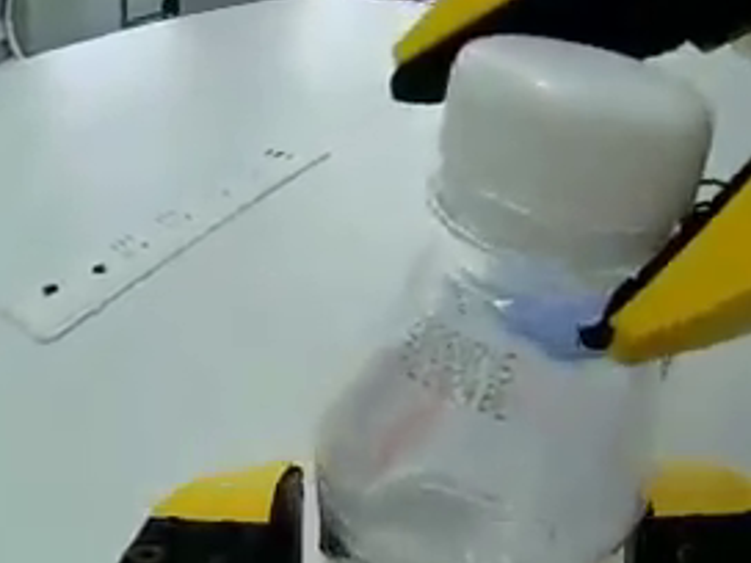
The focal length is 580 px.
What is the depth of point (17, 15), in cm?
220.0
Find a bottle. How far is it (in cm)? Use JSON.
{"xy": [487, 440], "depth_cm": 6.9}
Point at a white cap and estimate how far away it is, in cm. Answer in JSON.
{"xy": [572, 147], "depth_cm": 5.7}
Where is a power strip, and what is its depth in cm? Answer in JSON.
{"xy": [64, 299], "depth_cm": 26.3}
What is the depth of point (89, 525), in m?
0.157
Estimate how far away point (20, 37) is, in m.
2.262
